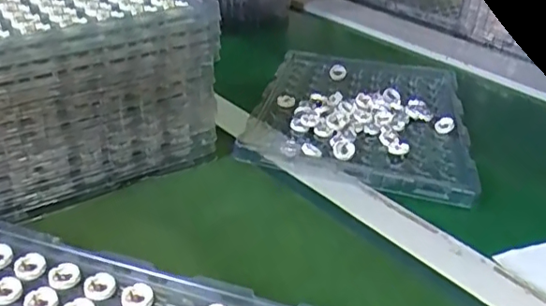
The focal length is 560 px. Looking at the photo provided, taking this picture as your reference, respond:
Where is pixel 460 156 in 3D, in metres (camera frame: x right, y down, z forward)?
(0.213, 0.004, 0.641)

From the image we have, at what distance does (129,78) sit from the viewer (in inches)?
19.72

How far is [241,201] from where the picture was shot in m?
0.54

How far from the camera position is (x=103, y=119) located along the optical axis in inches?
20.03

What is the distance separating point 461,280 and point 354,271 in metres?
0.09

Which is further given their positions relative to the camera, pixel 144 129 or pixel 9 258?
pixel 144 129

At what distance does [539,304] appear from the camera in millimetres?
445

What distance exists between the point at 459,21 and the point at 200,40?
0.70 m

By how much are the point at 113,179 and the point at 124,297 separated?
0.501 feet

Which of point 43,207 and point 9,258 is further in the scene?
point 43,207

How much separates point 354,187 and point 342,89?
0.25 metres

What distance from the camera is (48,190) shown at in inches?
19.99

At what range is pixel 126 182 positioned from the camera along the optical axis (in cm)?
55.1

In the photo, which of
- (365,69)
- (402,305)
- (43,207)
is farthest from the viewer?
(365,69)

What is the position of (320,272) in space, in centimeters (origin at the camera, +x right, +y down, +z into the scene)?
(4.0, 10.0, 46.8)

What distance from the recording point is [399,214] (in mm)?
531

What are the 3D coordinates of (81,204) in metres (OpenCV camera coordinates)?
(-0.180, 0.048, 0.530)

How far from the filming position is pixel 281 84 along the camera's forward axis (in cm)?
77.0

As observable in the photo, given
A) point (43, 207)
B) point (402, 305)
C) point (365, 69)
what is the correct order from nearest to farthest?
point (402, 305), point (43, 207), point (365, 69)

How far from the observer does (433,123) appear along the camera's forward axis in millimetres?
718

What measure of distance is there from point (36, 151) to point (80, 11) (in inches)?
5.03

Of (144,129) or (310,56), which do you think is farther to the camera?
(310,56)

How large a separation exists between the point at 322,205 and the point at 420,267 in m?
0.11
